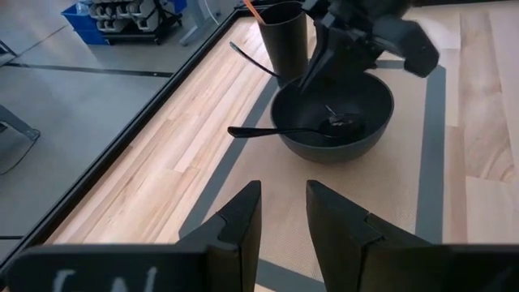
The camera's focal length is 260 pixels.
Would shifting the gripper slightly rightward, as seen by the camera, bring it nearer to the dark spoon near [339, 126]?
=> yes
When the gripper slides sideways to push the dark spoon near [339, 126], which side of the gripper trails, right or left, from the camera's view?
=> left
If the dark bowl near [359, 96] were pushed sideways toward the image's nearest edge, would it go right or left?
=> right
